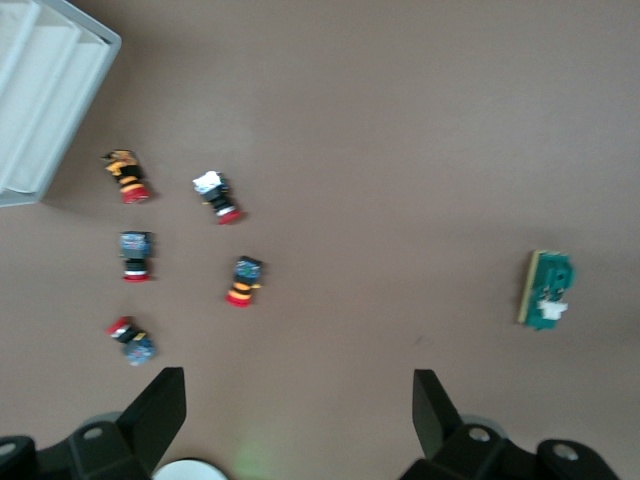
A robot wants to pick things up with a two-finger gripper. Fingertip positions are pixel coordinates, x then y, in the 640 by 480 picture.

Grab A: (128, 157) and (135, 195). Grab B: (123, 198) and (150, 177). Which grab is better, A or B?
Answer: B

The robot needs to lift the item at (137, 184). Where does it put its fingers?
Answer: [[125, 147], [139, 204]]

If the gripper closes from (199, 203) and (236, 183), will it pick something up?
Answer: Yes

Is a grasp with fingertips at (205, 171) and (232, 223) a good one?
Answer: Yes

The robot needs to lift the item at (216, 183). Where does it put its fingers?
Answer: [[205, 205], [235, 189]]

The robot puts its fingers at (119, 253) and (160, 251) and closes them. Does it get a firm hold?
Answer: Yes

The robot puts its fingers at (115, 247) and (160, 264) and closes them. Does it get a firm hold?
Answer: Yes

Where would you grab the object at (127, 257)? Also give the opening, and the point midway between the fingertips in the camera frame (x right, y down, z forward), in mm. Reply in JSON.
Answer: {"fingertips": [[115, 253], [164, 256]], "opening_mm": 79, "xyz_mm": [-293, 17, 616]}

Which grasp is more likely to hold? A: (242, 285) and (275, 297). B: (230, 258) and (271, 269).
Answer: B

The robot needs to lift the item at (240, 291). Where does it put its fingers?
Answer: [[230, 274], [264, 286]]

